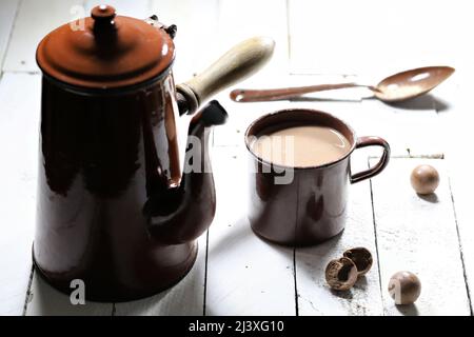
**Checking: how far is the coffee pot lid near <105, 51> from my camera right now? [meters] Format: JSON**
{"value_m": 0.816}

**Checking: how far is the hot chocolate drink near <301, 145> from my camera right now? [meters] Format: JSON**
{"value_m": 0.935}

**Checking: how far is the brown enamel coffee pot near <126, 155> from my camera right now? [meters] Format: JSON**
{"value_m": 0.837}

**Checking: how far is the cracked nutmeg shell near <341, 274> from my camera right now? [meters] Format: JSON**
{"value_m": 0.923}

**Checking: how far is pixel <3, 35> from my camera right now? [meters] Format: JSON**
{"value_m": 1.181}

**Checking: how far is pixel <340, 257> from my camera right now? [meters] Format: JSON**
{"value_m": 0.946}

